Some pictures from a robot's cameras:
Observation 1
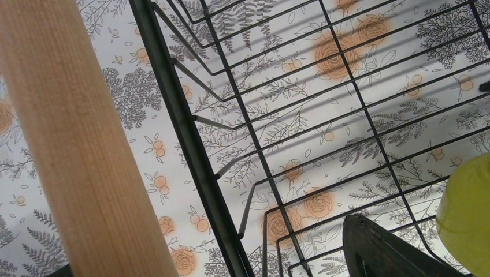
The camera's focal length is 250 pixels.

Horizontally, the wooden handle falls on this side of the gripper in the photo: left
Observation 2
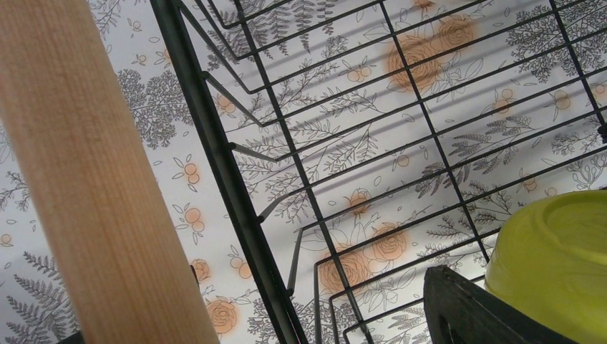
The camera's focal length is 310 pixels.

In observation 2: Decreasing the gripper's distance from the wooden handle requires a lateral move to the left.
